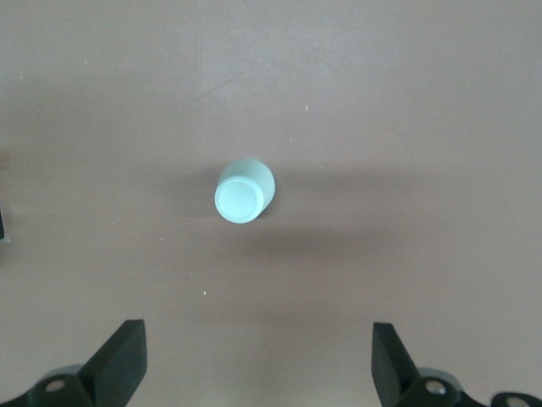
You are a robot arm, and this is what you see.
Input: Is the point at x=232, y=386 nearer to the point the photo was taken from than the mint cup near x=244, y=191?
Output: nope
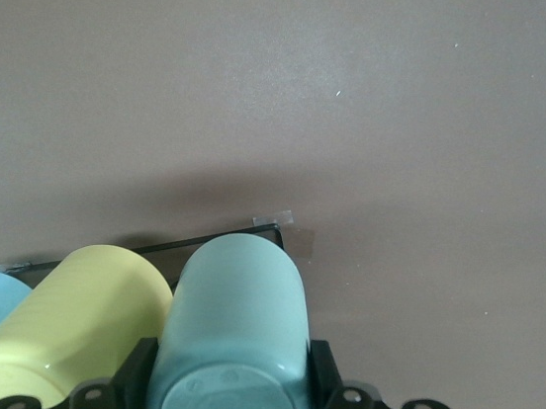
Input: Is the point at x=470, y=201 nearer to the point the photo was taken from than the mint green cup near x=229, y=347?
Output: nope
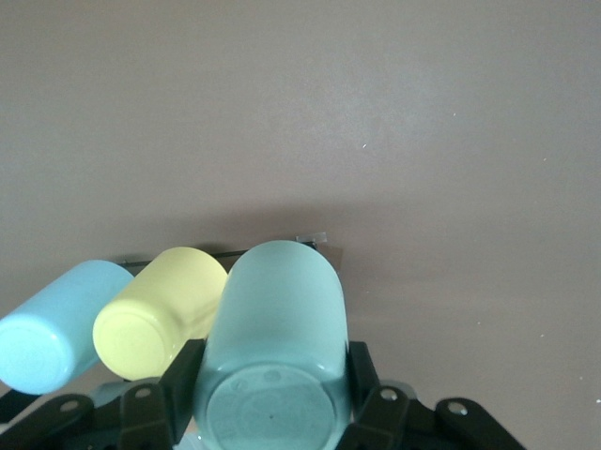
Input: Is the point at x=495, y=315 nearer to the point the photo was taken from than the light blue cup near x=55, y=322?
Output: nope
